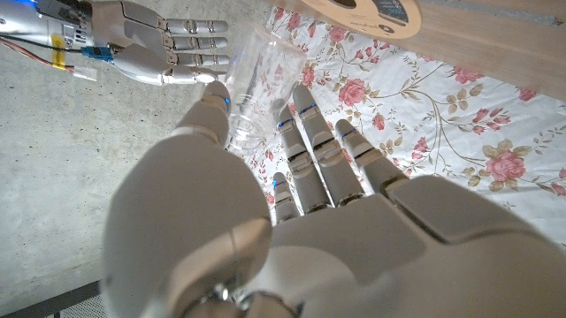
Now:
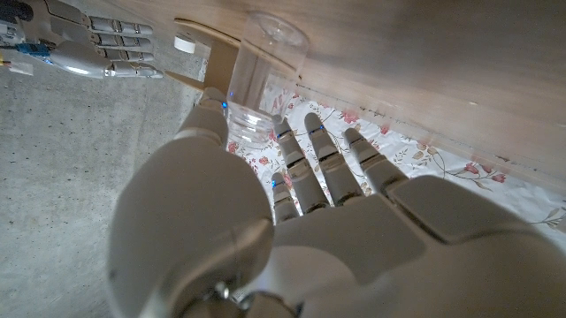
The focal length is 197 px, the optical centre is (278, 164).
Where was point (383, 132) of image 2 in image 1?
[524, 98]
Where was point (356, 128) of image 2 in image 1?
[475, 90]
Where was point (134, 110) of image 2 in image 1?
hidden
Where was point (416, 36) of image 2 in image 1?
out of view
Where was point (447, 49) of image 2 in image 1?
out of view
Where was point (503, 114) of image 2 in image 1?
out of view
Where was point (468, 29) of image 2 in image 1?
out of view
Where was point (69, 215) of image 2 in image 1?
[140, 154]
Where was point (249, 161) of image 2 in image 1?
hidden
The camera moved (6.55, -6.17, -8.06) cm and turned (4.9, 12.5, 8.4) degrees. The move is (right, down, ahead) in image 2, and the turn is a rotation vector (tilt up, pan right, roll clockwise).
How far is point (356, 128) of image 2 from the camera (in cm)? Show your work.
Same point in image 1: (475, 90)
Lens distortion: small, but non-square pixels can throw off triangulation
Depth by eye ≈ 61.4 cm
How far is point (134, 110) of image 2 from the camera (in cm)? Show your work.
Same point in image 1: hidden, so can't triangulate
Depth by eye ≈ 85.3 cm
